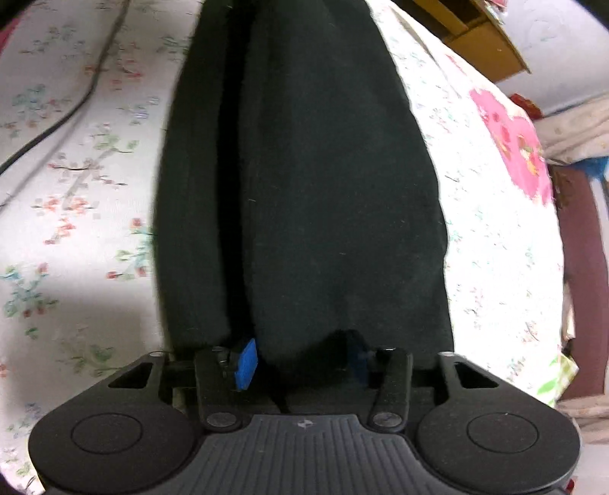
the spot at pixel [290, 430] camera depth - 2 inches.
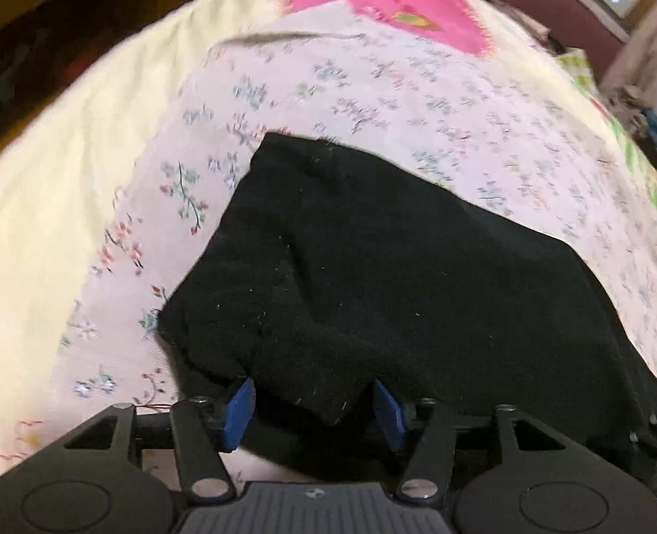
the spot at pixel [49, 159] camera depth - 7 inches.
